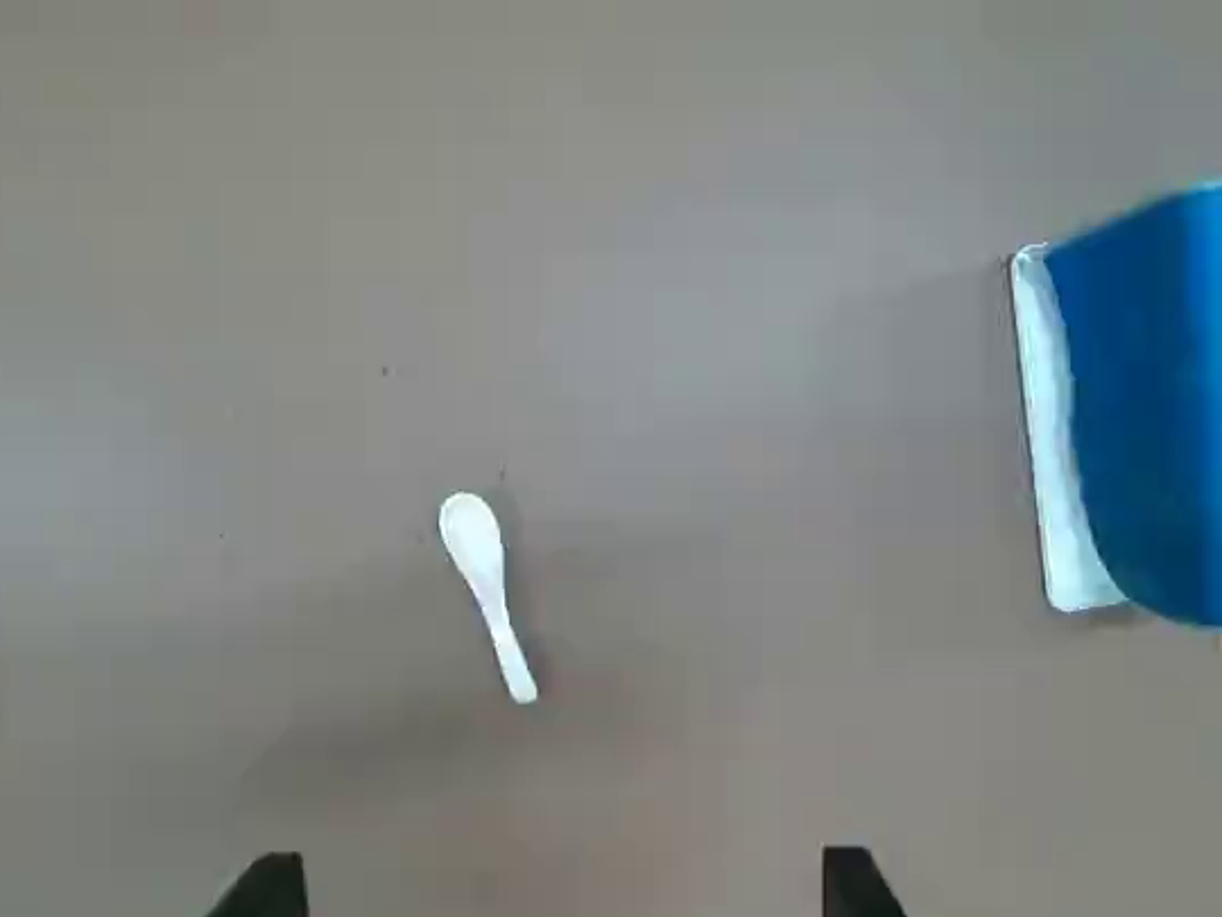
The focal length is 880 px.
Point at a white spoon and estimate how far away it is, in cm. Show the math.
Pixel: (469, 530)
Opposite edges: (455, 494), (535, 695)
Span in the image = √((535 − 455)² + (695 − 494)²) = 216 px
Real span ≈ 14.4 cm
Depth = focal length × real span ÷ span in the image = 880 × 14.4 ÷ 216 = 58.7 cm
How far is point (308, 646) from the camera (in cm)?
59.1
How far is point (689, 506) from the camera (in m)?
0.577
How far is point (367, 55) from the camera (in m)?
0.539
